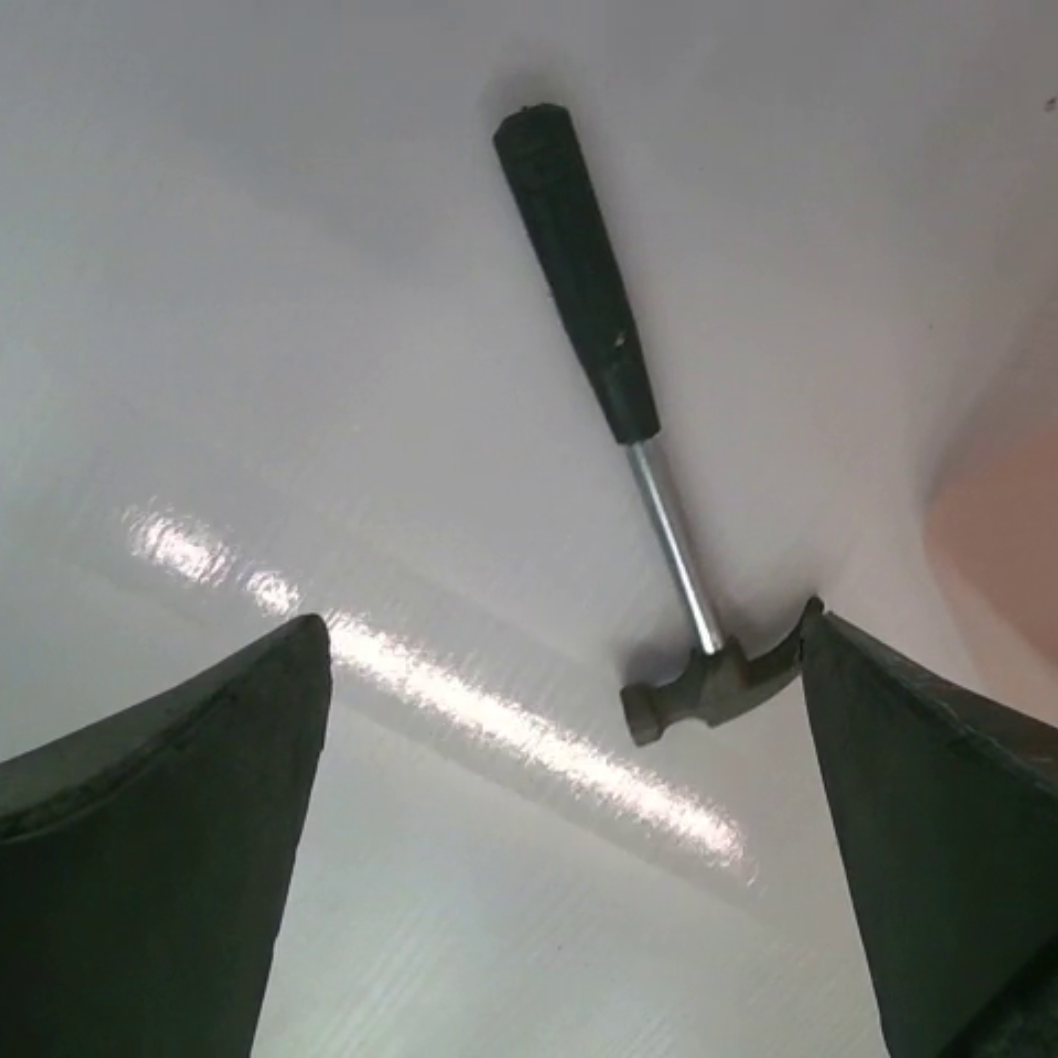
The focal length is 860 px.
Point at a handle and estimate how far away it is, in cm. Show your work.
Position in the image: (538, 148)
Endpoints: (525, 109), (635, 441)
Size in the image = sqrt((635 - 525)^2 + (441 - 109)^2) = 350 px
True size ≈ 8.1 cm
Depth = focal length * true size / size in the image = 860 * 8.1 / 350 = 19.9 cm
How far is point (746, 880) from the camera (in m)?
0.283
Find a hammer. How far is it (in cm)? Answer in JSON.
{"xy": [726, 682], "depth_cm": 24.0}
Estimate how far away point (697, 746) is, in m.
0.264
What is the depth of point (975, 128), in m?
0.210
